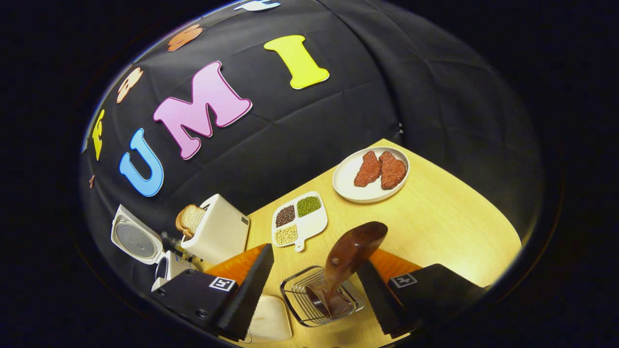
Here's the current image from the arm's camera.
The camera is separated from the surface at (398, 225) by 23.7 centimeters.
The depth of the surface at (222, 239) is 32.8 centimeters.
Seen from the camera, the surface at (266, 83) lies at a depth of 43.7 centimeters.
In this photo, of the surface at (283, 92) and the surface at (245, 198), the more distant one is the surface at (245, 198).
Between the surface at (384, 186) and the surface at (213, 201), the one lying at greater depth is the surface at (213, 201).
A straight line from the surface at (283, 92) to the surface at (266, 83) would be 7.6 centimeters long.
